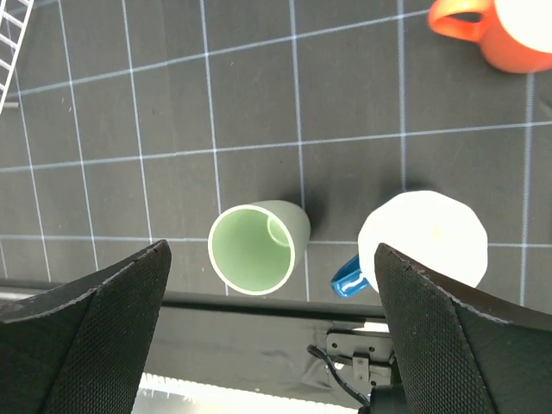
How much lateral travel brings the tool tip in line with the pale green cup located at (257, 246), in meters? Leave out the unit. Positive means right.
-0.019

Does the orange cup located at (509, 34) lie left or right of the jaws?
right

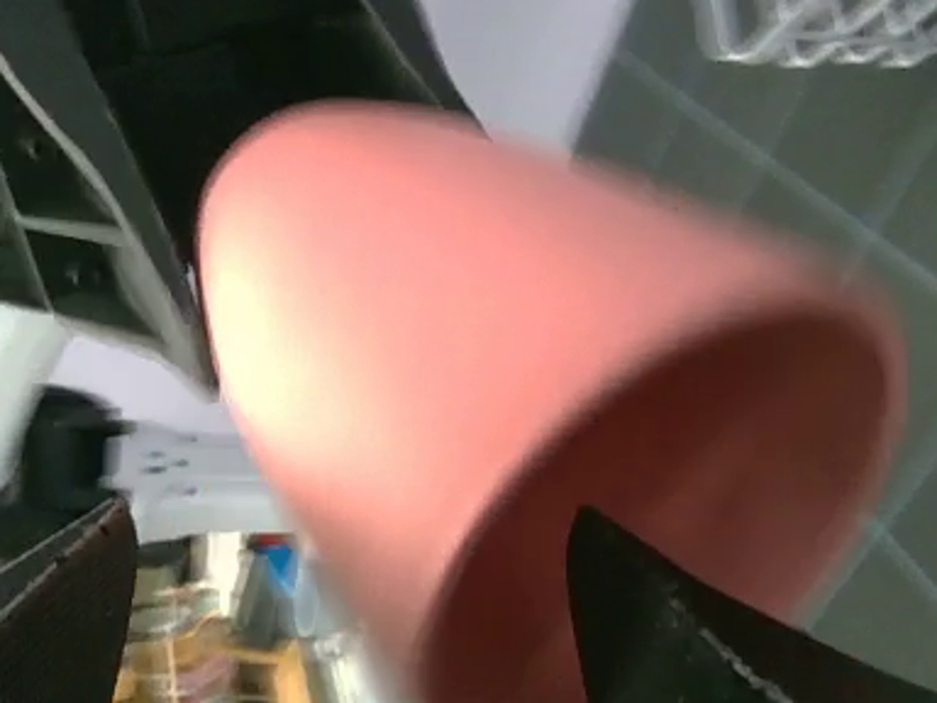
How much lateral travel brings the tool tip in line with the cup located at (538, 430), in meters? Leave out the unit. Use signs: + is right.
0.020

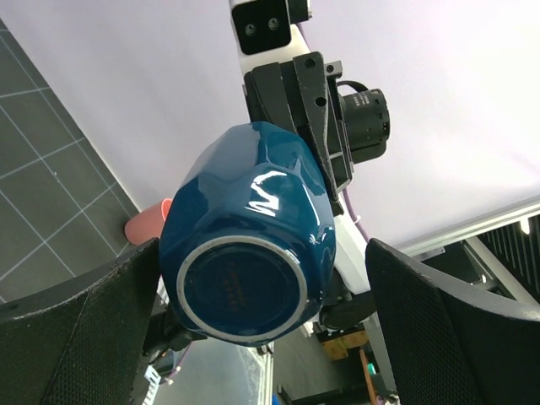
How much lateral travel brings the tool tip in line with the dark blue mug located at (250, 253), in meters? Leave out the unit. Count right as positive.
-0.004

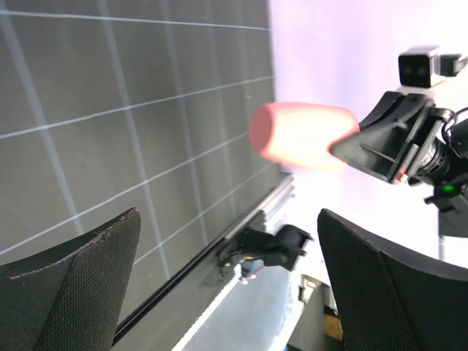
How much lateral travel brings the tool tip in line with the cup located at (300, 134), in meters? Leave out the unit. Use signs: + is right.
0.070

